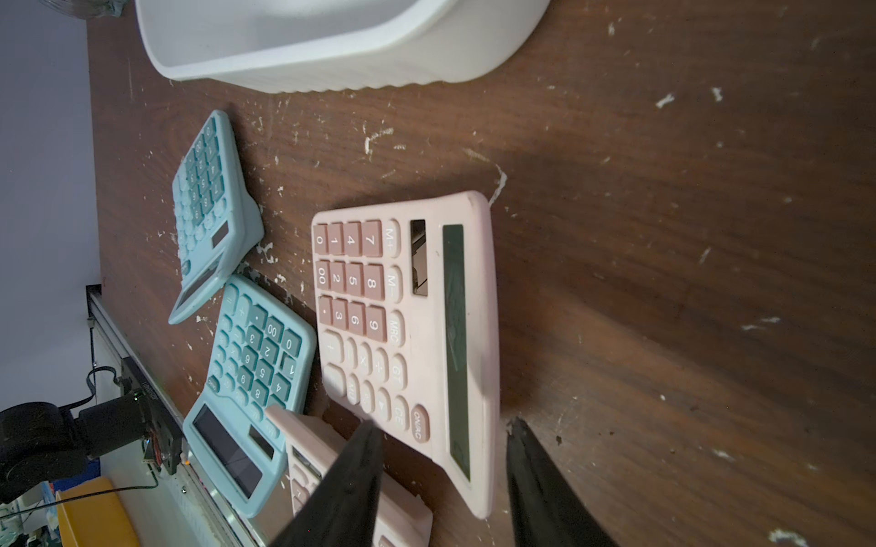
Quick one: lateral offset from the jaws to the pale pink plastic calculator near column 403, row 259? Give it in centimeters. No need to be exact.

2cm to the left.

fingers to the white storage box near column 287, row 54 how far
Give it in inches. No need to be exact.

It's 5in.

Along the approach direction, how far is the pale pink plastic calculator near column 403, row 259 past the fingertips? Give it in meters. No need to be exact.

0.07m ahead.

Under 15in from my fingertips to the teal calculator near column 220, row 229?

yes

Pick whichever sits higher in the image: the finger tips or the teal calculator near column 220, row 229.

The teal calculator near column 220, row 229 is higher in the image.

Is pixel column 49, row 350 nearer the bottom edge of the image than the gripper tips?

No.

